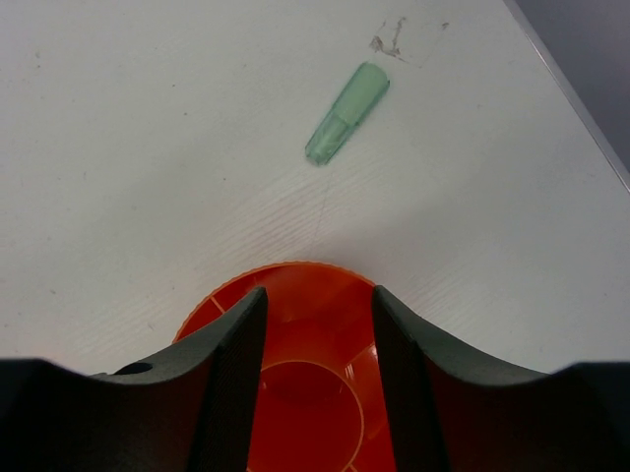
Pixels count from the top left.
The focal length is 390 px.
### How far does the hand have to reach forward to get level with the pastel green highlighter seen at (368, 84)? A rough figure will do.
20 centimetres

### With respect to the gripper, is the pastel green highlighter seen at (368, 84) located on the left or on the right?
Right

